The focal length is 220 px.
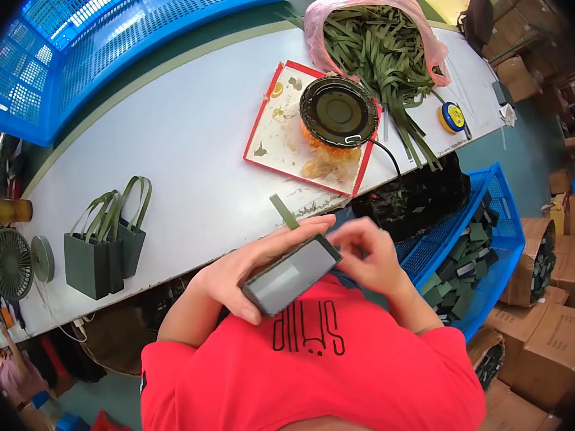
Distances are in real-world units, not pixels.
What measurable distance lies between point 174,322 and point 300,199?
11.16 inches

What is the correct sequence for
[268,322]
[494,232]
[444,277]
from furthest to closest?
[494,232] > [444,277] > [268,322]

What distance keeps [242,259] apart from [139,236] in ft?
0.757

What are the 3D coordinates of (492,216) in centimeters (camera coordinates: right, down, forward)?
(116.4, 0.6, 84.4)

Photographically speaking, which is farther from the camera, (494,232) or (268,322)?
(494,232)

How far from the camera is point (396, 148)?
0.373 m

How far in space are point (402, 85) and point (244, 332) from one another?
20.25 inches

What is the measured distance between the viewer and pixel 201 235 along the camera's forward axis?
0.348m

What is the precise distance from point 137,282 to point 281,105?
0.417 metres

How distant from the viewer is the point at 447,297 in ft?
2.470

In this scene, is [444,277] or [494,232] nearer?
[444,277]

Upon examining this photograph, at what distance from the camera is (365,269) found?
25.0 centimetres

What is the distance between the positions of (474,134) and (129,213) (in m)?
0.789

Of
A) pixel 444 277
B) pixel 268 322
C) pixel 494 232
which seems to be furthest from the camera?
pixel 494 232

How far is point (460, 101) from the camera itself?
0.388 m

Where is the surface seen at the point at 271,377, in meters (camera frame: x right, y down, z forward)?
(-0.016, 0.156, 0.171)

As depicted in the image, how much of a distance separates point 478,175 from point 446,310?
2.171 feet

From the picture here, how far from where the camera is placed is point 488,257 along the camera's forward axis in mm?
784

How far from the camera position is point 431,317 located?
28.2 centimetres

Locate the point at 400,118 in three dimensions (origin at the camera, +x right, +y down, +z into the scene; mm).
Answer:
(218, -190, 359)

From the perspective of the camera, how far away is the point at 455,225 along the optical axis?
67.6 cm

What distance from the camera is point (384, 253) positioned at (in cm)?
24.2
